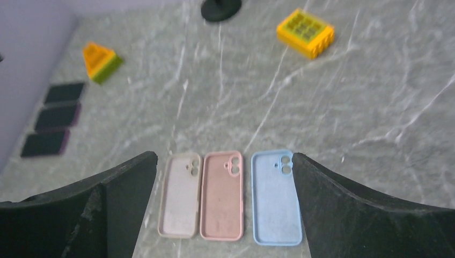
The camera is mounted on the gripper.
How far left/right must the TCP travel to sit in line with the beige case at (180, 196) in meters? 0.093 m to the left
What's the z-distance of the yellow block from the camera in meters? 0.462 m
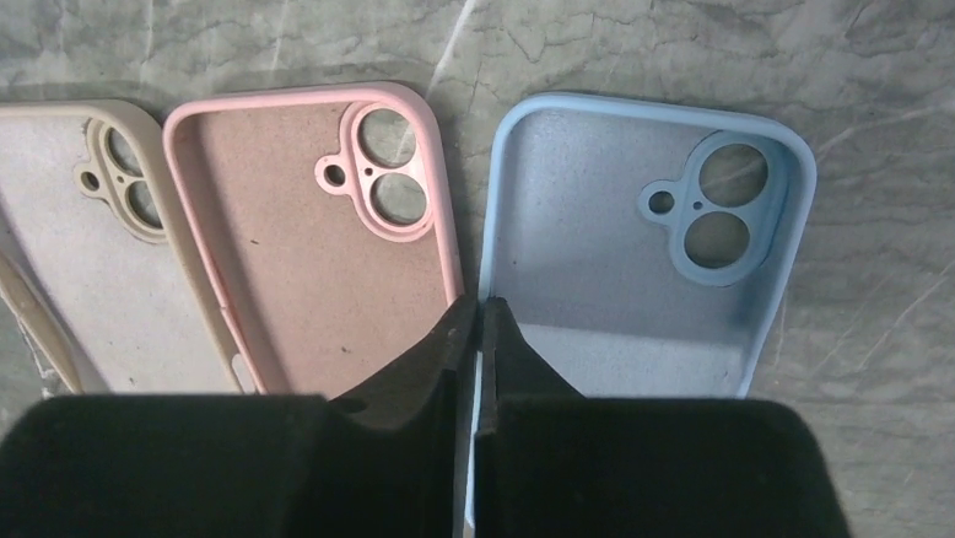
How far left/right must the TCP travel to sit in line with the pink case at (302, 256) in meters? 0.055 m to the left
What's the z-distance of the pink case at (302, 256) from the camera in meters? 0.164 m
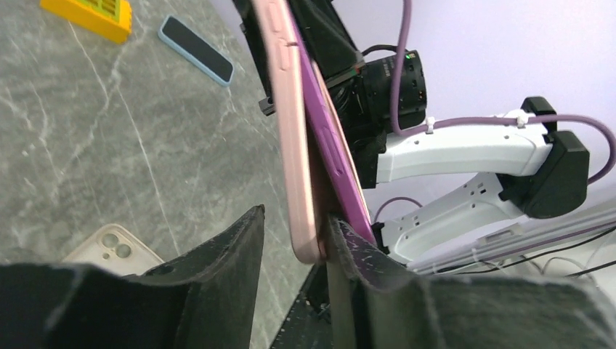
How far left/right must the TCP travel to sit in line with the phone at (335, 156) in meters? 0.018 m to the right
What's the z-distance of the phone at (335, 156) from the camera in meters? 0.131 m
